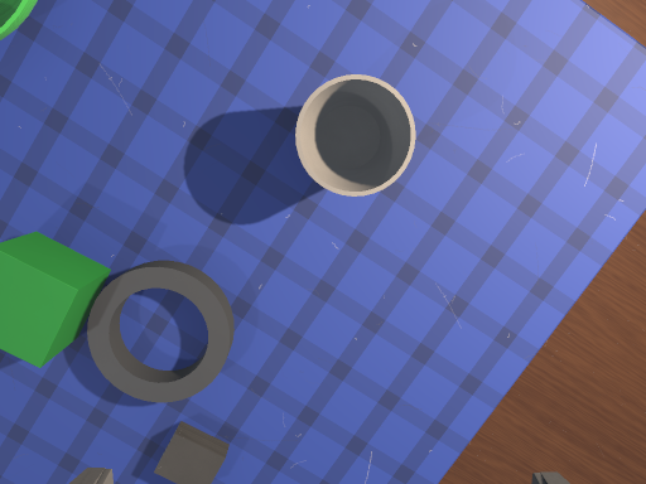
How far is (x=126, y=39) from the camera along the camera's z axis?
0.423 meters

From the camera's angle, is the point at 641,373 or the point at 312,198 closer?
the point at 312,198

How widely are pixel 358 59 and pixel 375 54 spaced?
0.013 meters

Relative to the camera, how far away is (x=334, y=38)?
0.424m

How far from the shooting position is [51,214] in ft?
1.460

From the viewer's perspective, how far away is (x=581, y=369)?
125.3cm

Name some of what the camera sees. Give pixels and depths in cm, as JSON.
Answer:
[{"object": "cup", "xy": [355, 135], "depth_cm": 43.3}, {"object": "block", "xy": [44, 296], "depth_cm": 39.0}]

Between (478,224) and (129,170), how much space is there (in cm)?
27.4

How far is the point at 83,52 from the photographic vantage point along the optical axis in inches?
16.71

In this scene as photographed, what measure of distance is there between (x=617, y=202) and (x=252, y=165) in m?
0.285

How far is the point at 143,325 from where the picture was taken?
18.16 inches

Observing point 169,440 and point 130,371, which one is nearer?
point 130,371

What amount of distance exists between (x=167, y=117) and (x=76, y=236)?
0.118m

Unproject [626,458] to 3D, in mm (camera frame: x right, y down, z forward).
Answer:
(684, 488, 1290)

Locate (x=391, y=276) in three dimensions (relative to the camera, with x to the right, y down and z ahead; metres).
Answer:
(0.055, 0.028, 0.456)

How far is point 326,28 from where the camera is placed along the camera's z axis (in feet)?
1.387

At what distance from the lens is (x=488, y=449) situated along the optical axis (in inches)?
50.55

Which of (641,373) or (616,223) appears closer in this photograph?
(616,223)
